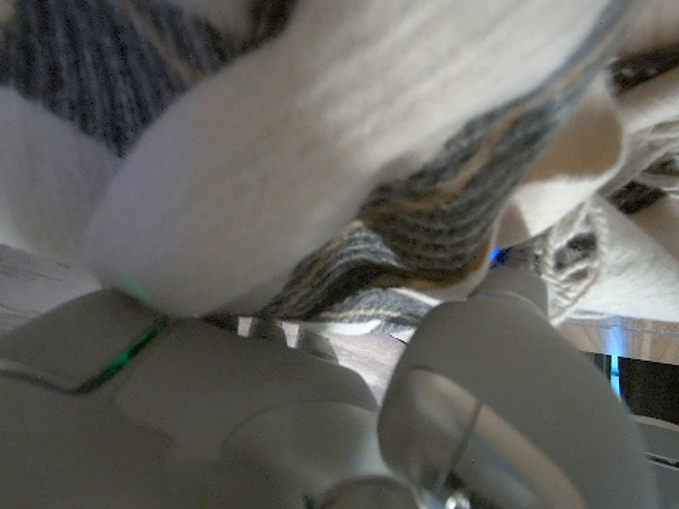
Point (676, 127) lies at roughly 14.6 centimeters from the camera.
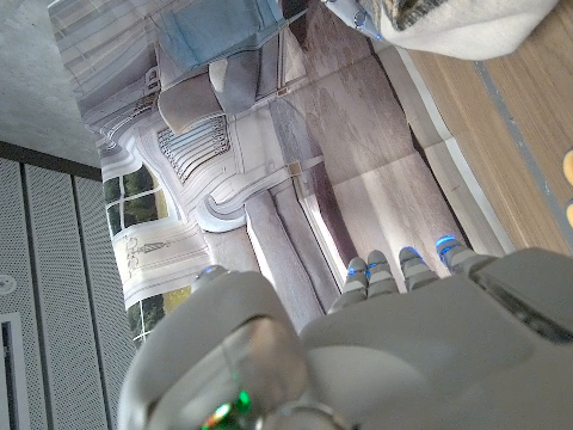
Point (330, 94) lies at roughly 55.0 centimeters from the camera.
